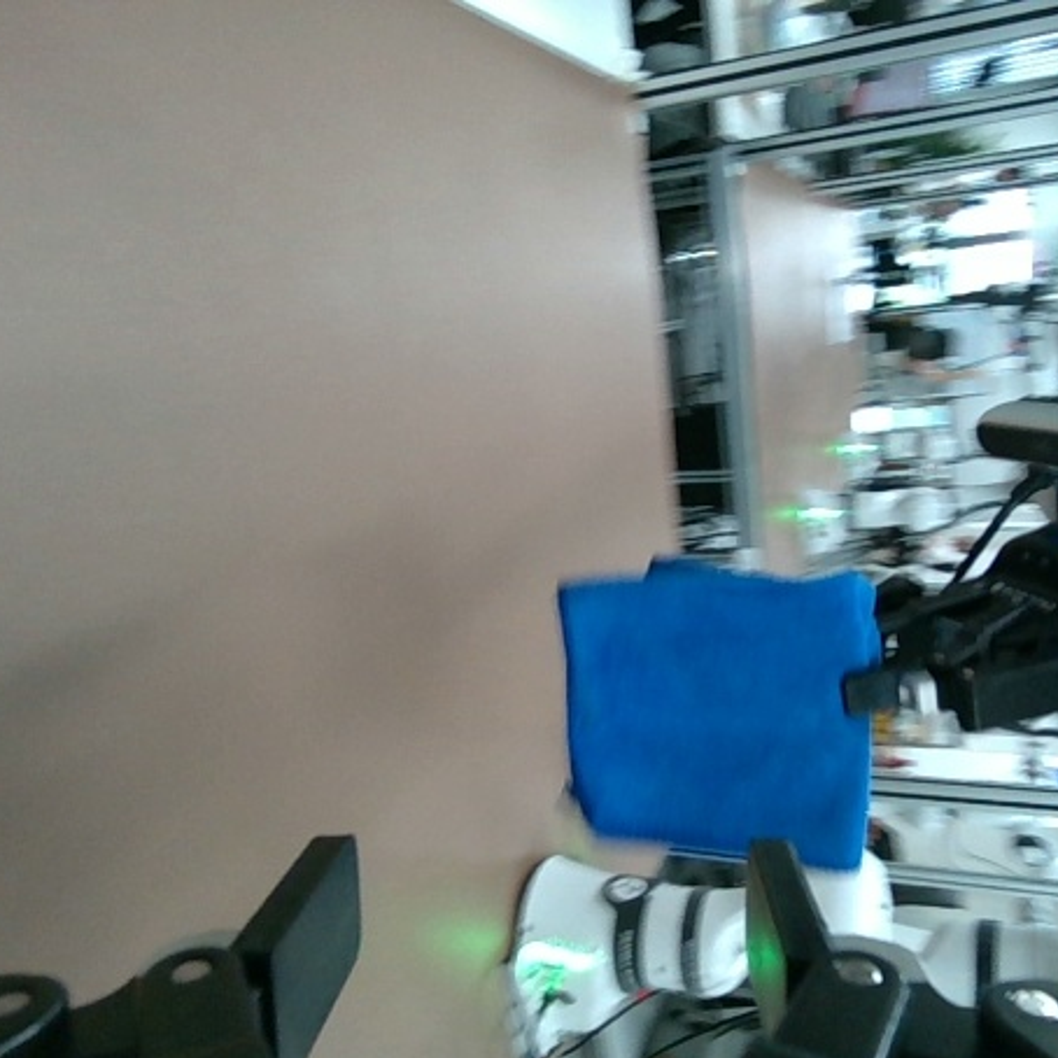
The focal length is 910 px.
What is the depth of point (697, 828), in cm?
44.8
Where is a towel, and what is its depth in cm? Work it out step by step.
Location: (718, 739)
Endpoints: (570, 701), (868, 722)
Apparent size = sqrt((868 - 570)^2 + (722 - 701)^2) = 299 px
Real size: about 14.6 cm
Distance = focal length * real size / apparent size = 910 * 14.6 / 299 = 44.4 cm
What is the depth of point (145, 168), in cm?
55.8
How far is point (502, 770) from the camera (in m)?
0.974
